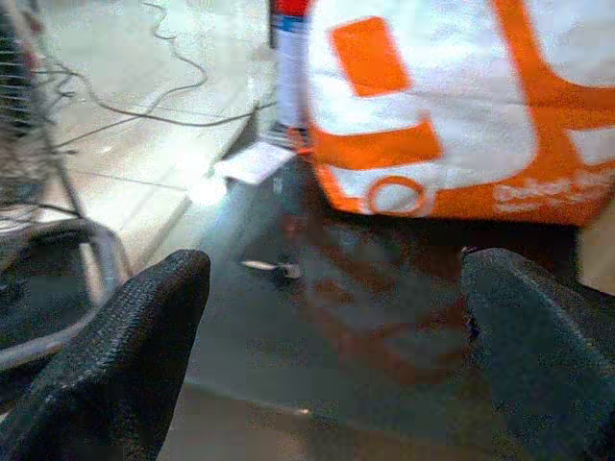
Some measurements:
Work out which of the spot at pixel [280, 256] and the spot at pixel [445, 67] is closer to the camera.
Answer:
the spot at pixel [445, 67]
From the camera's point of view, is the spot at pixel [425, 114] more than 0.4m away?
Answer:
nope
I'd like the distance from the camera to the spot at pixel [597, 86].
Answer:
0.278m
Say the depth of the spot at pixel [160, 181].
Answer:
1.256m
